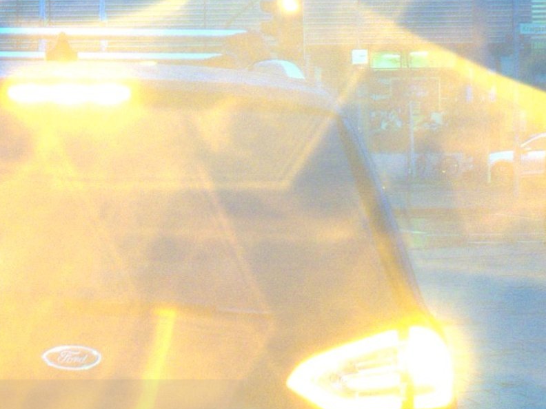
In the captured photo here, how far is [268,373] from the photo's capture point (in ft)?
15.5

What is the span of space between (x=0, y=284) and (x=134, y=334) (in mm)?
288

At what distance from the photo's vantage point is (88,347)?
4.69 metres

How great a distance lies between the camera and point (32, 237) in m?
4.74

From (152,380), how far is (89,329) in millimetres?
162

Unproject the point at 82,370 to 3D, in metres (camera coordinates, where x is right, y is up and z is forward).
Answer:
(-0.38, -0.33, 4.74)

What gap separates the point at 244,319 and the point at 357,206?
1.13 feet

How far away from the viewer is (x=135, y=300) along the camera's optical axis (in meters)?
4.73

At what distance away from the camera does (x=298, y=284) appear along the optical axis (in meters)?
4.84

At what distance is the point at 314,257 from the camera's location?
4.73 m

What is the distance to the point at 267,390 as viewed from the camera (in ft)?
15.5

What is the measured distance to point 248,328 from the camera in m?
4.77

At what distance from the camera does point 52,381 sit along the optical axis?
4711 mm

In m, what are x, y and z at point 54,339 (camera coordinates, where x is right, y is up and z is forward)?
(-0.43, -0.27, 4.68)

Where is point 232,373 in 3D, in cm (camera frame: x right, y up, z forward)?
(-8, -34, 472)

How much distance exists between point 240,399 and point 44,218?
0.53m

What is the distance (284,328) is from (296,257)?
0.15 meters

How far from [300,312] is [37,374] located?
55 centimetres
